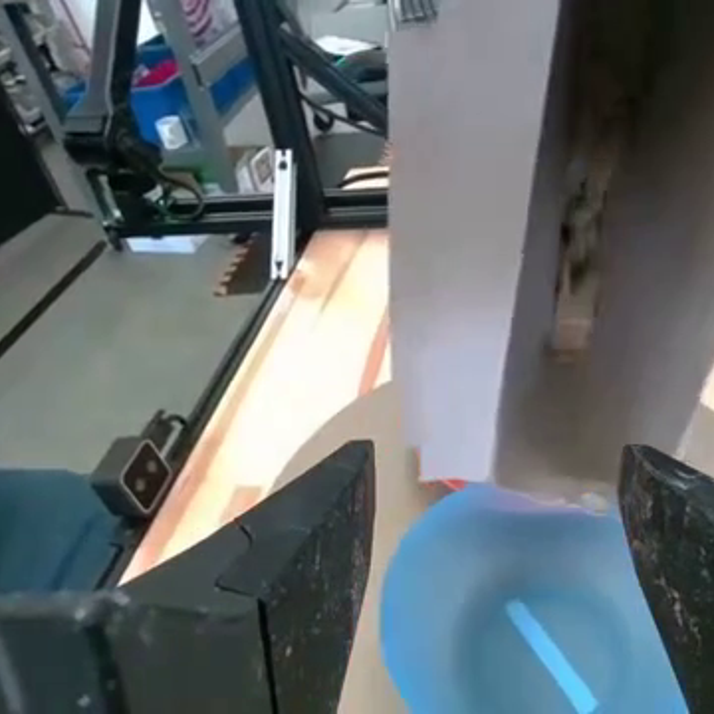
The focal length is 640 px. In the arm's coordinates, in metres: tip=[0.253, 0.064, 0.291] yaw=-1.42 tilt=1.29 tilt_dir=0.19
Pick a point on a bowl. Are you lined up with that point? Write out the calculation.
Bowl: pixel (522, 607)
Spot straight below the gripper: below the image
Offset right in the image ≈ 0.002 m
Offset up in the image ≈ 0.151 m
Image right, in the arm's axes = (cos(yaw), sin(yaw)) = (cos(-1.42), sin(-1.42)) = (0.150, -0.989)
Image up, in the arm's axes = (-sin(yaw), cos(yaw)) = (0.989, 0.150)
Move = offset right * image right + offset up * image up = 0.002 * (0.150, -0.989) + 0.151 * (0.989, 0.150) = (0.150, 0.021) m
Target = tip + move = (0.253, 0.064) + (0.150, 0.021) = (0.403, 0.085) m
Distance to move = sqrt(0.150^2 + 0.021^2) = 0.151 m
Lined up (within 0.02 m)? 0.151 >= 0.02, so no
